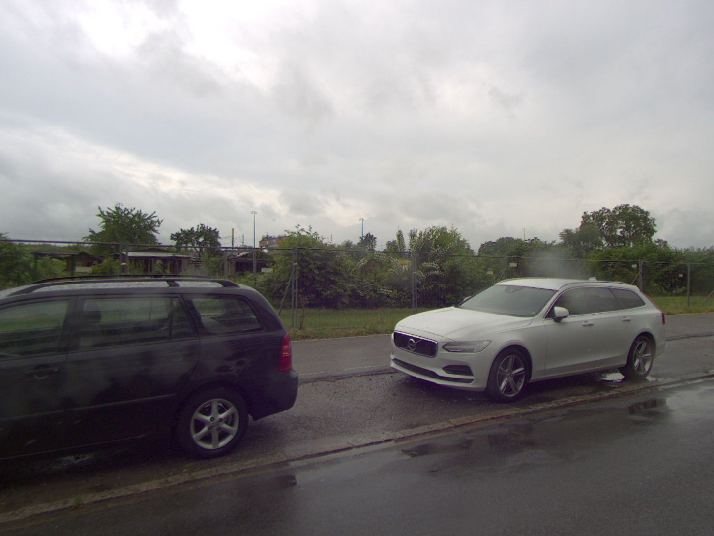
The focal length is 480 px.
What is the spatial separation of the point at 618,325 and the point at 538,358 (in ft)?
5.94

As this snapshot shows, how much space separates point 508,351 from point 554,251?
24486 millimetres

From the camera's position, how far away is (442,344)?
599 centimetres

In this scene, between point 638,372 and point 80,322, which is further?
point 638,372

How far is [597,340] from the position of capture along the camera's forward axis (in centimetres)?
703

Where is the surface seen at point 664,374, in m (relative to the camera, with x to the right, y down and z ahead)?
(4.74, 1.56, 7.55)

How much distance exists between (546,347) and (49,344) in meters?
5.70

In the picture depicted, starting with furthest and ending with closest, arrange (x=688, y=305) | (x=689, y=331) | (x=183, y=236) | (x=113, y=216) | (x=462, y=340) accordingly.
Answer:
(x=113, y=216), (x=183, y=236), (x=688, y=305), (x=689, y=331), (x=462, y=340)

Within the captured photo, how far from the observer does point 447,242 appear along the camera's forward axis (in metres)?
22.2

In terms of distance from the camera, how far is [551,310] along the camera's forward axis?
6553 millimetres

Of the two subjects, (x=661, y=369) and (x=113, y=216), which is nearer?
(x=661, y=369)

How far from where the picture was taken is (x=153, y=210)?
68.3 meters

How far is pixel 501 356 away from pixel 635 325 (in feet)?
9.07

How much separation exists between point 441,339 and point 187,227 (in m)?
37.5

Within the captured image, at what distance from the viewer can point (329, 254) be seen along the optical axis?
63.9 ft

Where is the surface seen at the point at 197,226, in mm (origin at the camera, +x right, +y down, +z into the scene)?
(-13416, -3372, 40424)

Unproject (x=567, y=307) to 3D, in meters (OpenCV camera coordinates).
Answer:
(2.97, 0.53, 6.89)

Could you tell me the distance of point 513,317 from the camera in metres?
6.33

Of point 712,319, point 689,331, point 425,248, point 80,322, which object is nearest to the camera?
point 80,322

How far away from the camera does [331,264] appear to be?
19066 mm

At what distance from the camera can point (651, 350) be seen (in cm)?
782

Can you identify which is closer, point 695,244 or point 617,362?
point 617,362

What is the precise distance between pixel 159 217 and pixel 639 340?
2787 inches
